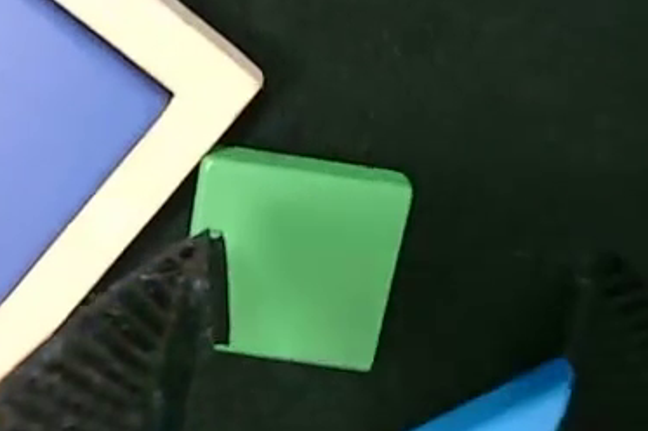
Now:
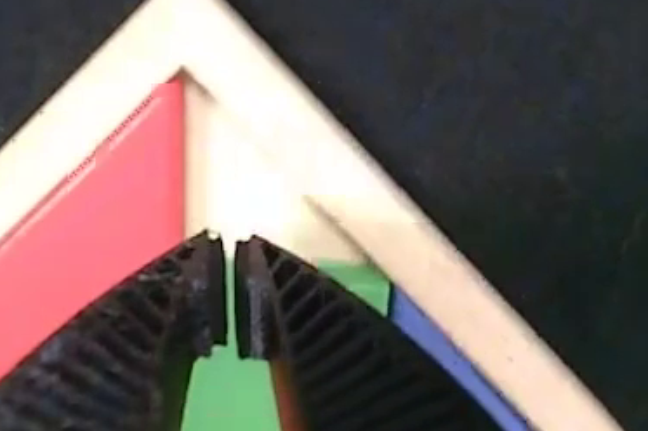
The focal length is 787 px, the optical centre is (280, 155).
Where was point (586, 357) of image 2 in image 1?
out of view
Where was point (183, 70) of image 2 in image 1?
out of view
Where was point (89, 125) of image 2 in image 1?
out of view
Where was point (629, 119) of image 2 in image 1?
out of view
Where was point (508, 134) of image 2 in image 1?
out of view
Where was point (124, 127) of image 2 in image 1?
out of view
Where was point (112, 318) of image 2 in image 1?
on the gripper
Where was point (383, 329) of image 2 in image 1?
on the gripper
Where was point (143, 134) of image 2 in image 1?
out of view
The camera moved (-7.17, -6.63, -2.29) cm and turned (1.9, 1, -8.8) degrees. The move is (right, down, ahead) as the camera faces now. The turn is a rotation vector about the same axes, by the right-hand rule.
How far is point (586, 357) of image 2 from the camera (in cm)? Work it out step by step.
Match in image 1: out of view, so can't triangulate
Depth by eye ≈ 15.0 cm
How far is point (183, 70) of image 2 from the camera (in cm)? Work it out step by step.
Match in image 1: out of view, so can't triangulate
Depth by eye ≈ 13.2 cm
